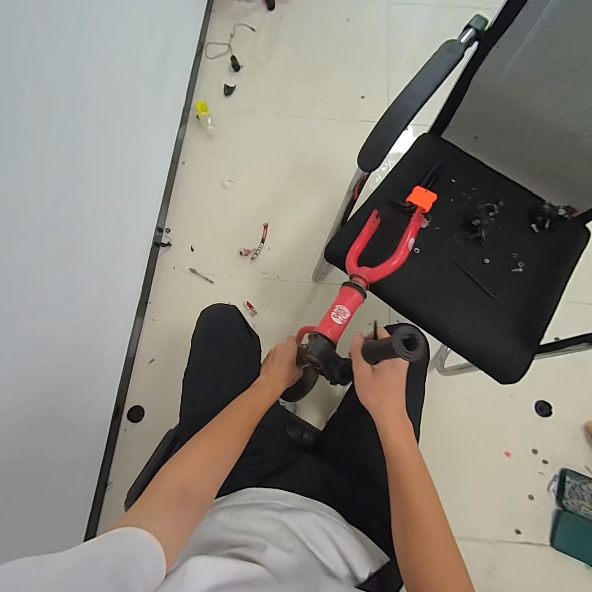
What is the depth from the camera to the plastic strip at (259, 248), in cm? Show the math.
Edges: (268, 224), (239, 255)
True size across the view ≈ 17.0 cm
Size in the image = √((268 − 239)² + (255 − 224)²) = 42 px
Focal length ≈ 270 px
Distance from the camera = focal length × true size / size in the image = 270 × 17.0 / 42 = 109.3 cm
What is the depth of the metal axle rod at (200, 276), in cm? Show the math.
Edges: (189, 268), (214, 284)
True size across the view ≈ 11.5 cm
Size in the image = √((214 − 189)² + (284 − 268)²) = 30 px
Distance from the camera = focal length × true size / size in the image = 270 × 11.5 / 30 = 103.5 cm
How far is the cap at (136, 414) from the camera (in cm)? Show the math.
Edges: (135, 404), (135, 423)
True size across the view ≈ 6.4 cm
Size in the image = 423 − 404 = 19 px
Distance from the camera = focal length × true size / size in the image = 270 × 6.4 / 19 = 90.9 cm
